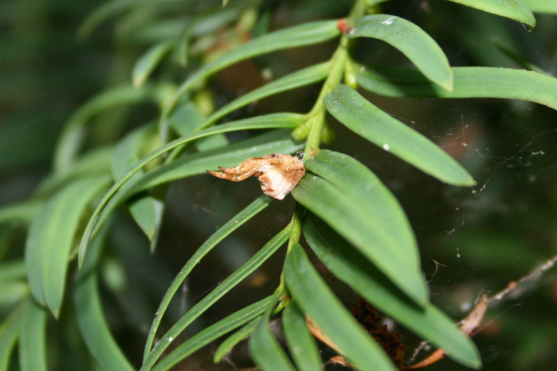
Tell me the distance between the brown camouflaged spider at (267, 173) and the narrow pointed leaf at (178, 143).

0.007 metres

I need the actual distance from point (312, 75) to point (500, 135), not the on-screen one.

0.020 metres

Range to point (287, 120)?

0.063 metres

